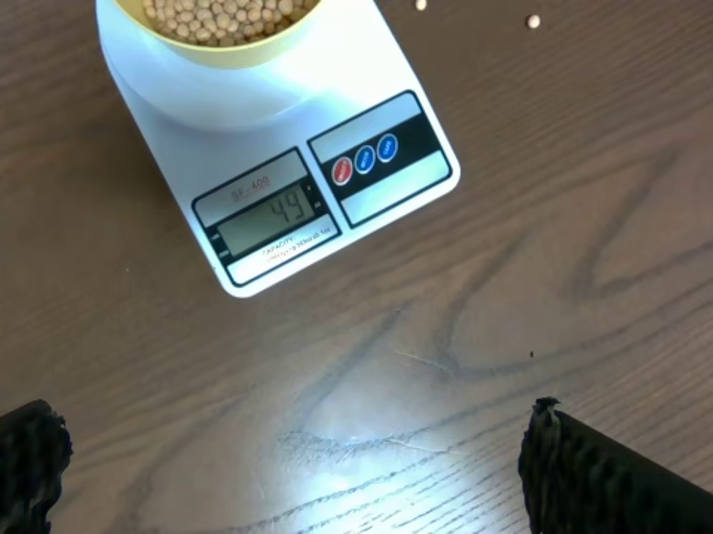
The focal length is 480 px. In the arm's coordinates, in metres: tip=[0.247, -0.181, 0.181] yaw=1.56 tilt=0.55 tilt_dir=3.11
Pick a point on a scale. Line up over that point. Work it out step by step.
Scale: pixel (398, 89)
Going straight down, the gripper lands at: (293, 354)
Error right in the picture: about 0.057 m
Error up in the picture: about 0.151 m
Picture right, in the arm's axes = (cos(yaw), sin(yaw)) = (cos(1.56), sin(1.56)) = (0.011, 1.000)
Picture up, in the arm's axes = (-sin(yaw), cos(yaw)) = (-1.000, 0.011)
Move = error right * picture right + error up * picture up = 0.057 * (0.011, 1.000) + 0.151 * (-1.000, 0.011) = (-0.150, 0.059) m
Target = tip + move = (0.247, -0.181) + (-0.150, 0.059) = (0.097, -0.122) m
Length of the move = sqrt((-0.150)^2 + 0.059^2) = 0.161 m
Lined up to begin with (within 0.02 m)? 0.161 >= 0.02, so no
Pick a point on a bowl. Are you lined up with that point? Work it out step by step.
Bowl: pixel (222, 55)
Going straight down, the gripper lands at: (293, 354)
Error right in the picture: about -0.035 m
Error up in the picture: about 0.141 m
Picture right, in the arm's axes = (cos(yaw), sin(yaw)) = (cos(1.56), sin(1.56)) = (0.011, 1.000)
Picture up, in the arm's axes = (-sin(yaw), cos(yaw)) = (-1.000, 0.011)
Move = error right * picture right + error up * picture up = -0.035 * (0.011, 1.000) + 0.141 * (-1.000, 0.011) = (-0.141, -0.033) m
Target = tip + move = (0.247, -0.181) + (-0.141, -0.033) = (0.106, -0.214) m
Length of the move = sqrt((-0.141)^2 + (-0.033)^2) = 0.145 m
Lined up (within 0.02 m)? 0.145 >= 0.02, so no
